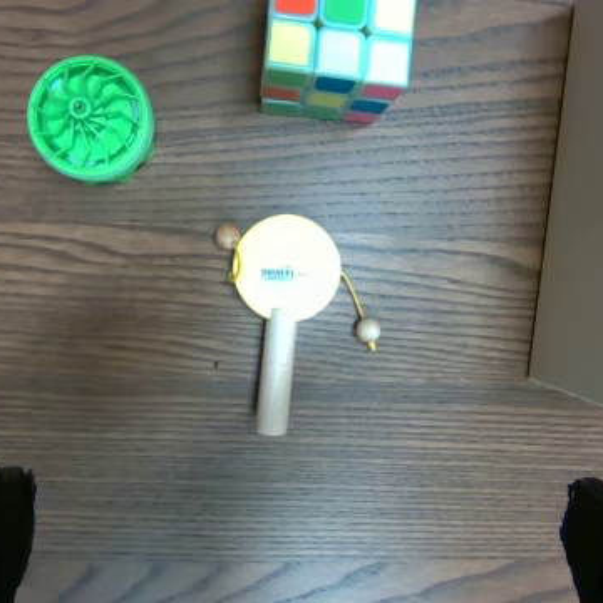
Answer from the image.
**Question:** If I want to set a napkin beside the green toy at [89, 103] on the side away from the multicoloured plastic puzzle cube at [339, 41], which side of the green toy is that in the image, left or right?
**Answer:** left

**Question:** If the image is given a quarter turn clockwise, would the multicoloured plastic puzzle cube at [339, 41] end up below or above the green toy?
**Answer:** below

